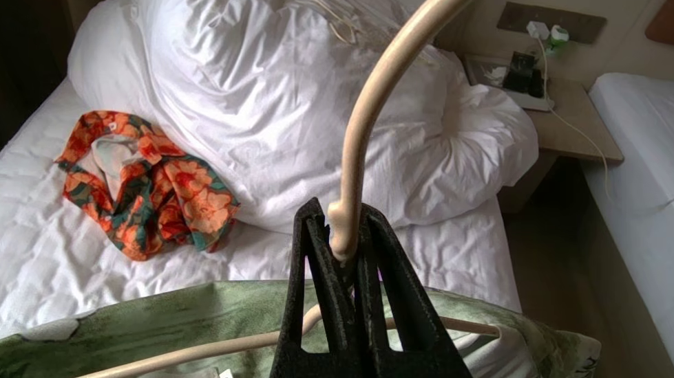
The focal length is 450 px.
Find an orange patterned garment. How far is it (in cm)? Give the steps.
Pixel: (173, 205)
Endpoints: (108, 236), (175, 145)
Apparent size = sqrt((175 - 108)^2 + (236 - 145)^2) = 113 px
Physical size: about 22.9 cm
Depth = focal length * physical size / apparent size = 450 * 22.9 / 113 = 91.2 cm
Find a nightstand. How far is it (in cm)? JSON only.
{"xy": [562, 141], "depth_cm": 141.3}
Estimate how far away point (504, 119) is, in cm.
108.6
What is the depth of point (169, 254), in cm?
88.3
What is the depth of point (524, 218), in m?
1.904
